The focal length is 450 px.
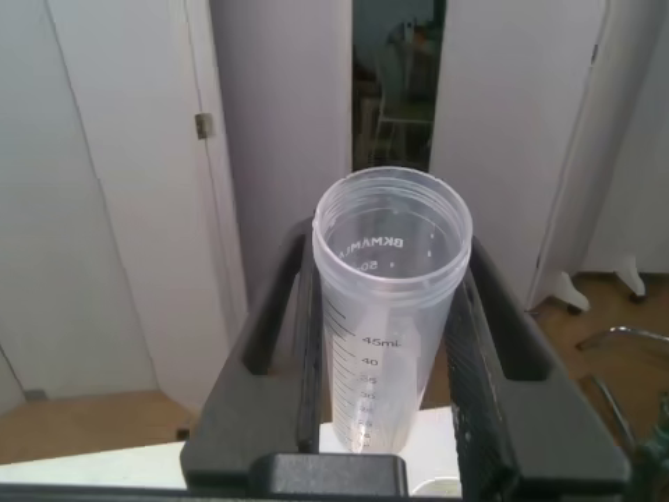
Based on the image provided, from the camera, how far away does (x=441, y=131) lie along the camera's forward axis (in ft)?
4.284

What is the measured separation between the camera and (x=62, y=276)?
1.188 m

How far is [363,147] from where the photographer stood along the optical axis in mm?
2835

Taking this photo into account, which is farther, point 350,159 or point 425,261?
point 350,159

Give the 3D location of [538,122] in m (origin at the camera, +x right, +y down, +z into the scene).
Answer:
(0.571, -0.360, 1.252)

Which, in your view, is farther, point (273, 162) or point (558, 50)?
point (558, 50)

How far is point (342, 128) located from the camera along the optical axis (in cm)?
94.0

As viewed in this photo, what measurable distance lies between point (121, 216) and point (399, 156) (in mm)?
1997

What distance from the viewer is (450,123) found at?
1290mm

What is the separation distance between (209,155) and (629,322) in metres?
1.576

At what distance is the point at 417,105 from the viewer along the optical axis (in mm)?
2711

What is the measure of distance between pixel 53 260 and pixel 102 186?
0.853 feet

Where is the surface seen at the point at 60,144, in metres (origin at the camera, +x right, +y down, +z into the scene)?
(-0.613, -0.239, 1.021)

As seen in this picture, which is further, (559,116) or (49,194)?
(559,116)

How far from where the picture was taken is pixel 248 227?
116.3cm

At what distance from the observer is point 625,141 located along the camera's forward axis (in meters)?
1.559

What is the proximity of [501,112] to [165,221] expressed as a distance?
0.931 m
